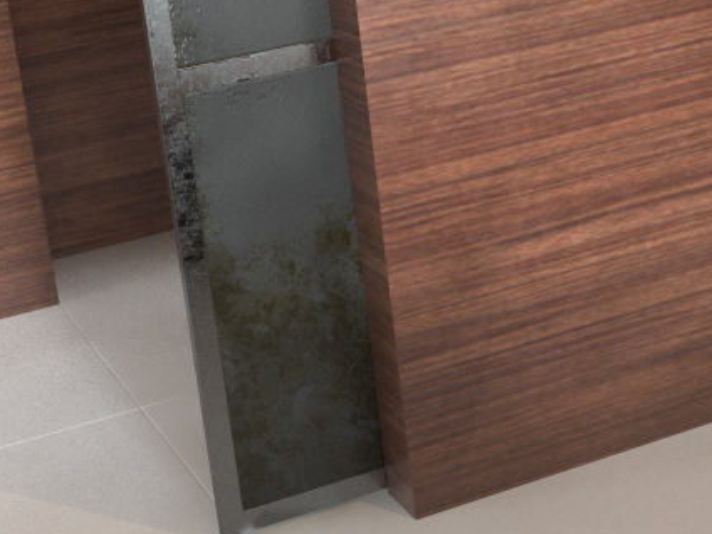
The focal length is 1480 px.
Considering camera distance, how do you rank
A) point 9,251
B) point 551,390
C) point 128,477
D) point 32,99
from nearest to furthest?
point 551,390 < point 128,477 < point 9,251 < point 32,99

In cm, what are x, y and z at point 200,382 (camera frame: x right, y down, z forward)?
(-22, 16, 214)

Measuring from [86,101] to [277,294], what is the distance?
56.4 inches

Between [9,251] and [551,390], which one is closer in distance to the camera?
[551,390]

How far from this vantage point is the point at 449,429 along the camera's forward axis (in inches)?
87.7

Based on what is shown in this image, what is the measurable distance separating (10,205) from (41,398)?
0.52 meters

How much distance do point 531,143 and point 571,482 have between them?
53 centimetres

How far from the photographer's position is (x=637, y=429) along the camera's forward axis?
238 cm

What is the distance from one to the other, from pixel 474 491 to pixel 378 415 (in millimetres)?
178

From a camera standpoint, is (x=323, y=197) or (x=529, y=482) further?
(x=529, y=482)

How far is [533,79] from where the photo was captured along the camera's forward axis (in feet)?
6.96

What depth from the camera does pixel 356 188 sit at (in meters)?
2.14

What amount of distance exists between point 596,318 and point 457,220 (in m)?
0.30

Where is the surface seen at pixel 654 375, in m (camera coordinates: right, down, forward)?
(0.46, 0.16, 2.36)

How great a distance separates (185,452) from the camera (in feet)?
8.26

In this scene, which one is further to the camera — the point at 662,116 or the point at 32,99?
the point at 32,99

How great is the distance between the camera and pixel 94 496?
2409 millimetres

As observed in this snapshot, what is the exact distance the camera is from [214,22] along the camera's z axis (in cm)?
200

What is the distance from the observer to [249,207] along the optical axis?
2098mm

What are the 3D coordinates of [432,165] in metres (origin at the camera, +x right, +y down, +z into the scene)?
(0.11, -0.14, 2.09)

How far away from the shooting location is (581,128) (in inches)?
85.9

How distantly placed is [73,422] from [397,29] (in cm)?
105

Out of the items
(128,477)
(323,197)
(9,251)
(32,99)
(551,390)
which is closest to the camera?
(323,197)
